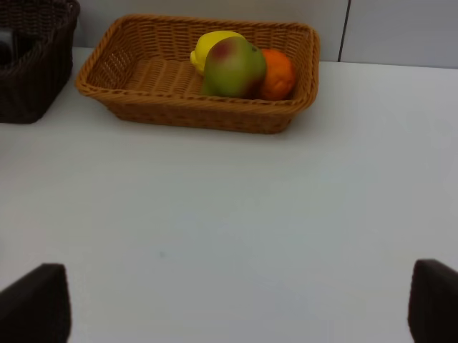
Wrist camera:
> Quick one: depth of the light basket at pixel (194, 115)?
554 mm
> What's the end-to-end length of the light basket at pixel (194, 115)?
303 mm
